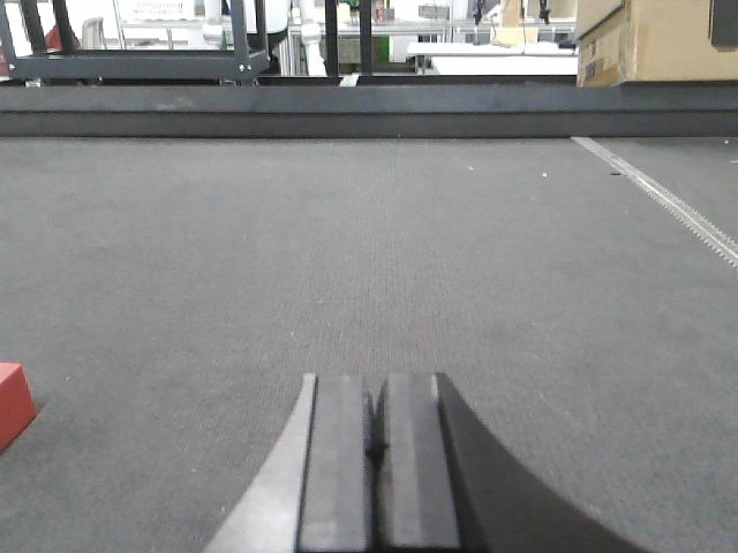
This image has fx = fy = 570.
Relative to the end effector, the block located at (16, 403) falls on the left.
Measured along the approach axis, the fingertips are short of the block located at (16, 403) by 0.161 m.
